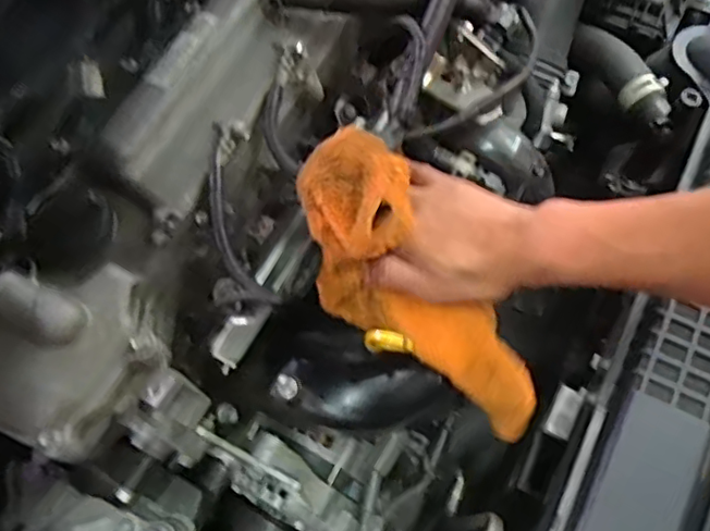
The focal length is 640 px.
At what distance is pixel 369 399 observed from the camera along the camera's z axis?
0.47m

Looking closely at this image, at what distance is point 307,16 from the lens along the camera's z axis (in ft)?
1.73

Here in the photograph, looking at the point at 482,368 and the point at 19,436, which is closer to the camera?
the point at 19,436

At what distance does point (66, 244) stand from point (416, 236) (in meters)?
0.25

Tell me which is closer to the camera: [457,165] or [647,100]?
[457,165]

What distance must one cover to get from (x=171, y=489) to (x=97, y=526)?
0.06m

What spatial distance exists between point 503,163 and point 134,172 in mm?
301

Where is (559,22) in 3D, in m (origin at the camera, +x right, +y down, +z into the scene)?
(0.183, -0.218, 0.572)

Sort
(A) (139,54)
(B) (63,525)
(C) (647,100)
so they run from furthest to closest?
(C) (647,100) → (A) (139,54) → (B) (63,525)

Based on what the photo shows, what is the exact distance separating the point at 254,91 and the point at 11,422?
0.29 metres

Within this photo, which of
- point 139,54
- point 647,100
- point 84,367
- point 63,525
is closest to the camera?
point 84,367

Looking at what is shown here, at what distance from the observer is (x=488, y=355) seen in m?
0.47

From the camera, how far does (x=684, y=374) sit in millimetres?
474

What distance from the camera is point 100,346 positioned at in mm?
419

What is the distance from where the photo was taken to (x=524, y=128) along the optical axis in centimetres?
57.6

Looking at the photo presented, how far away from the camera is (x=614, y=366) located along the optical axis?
1.746ft

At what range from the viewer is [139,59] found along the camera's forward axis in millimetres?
518

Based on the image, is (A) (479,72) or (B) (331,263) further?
(A) (479,72)

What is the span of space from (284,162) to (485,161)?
0.586ft

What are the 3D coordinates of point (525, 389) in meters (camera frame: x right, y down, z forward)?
(0.136, 0.099, 0.510)

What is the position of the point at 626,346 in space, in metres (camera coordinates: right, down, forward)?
(0.223, 0.067, 0.524)

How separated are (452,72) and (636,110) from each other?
0.730 feet

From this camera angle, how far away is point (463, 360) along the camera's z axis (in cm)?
46.5
